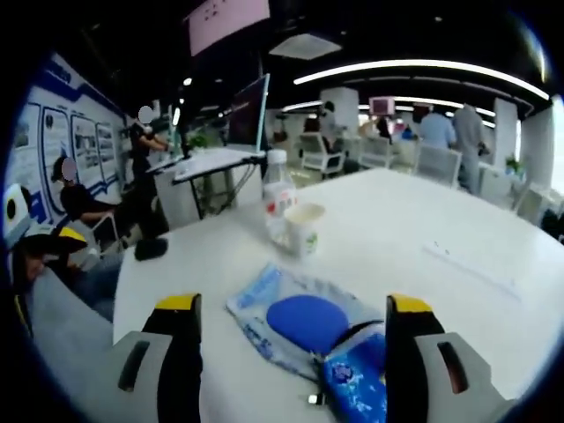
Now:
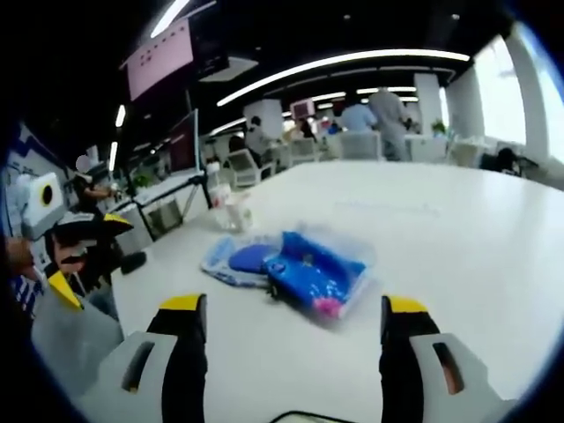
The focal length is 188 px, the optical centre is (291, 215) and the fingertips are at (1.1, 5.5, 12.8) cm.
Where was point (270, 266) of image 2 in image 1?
[331, 369]
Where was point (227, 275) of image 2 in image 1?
[261, 336]
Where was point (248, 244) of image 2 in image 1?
[302, 291]
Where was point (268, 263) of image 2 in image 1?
[329, 364]
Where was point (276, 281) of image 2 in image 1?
[332, 393]
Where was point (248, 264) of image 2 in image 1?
[295, 330]
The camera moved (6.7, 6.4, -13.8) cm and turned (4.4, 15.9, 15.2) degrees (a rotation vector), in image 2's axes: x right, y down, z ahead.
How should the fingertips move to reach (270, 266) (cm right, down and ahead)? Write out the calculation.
Match in image 1: (331, 369)
Lens distortion: too large to triangulate
Estimated depth ~ 25.8 cm
Right of the camera ~ -3.0 cm
Down from the camera ~ 7.2 cm
Offset = (right, down, depth) - fingertips = (-3.0, 7.2, 25.8) - (1.1, 5.5, 12.8) = (-4.1, 1.7, 13.0) cm
Between the fingers? no
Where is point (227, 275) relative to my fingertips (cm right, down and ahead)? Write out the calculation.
Match in image 1: (261, 336)
Lens distortion: too large to triangulate
Estimated depth ~ 30.1 cm
Right of the camera ~ -11.0 cm
Down from the camera ~ 10.4 cm
Offset = (right, down, depth) - fingertips = (-11.0, 10.4, 30.1) - (1.1, 5.5, 12.8) = (-12.1, 4.9, 17.3) cm
Between the fingers? no
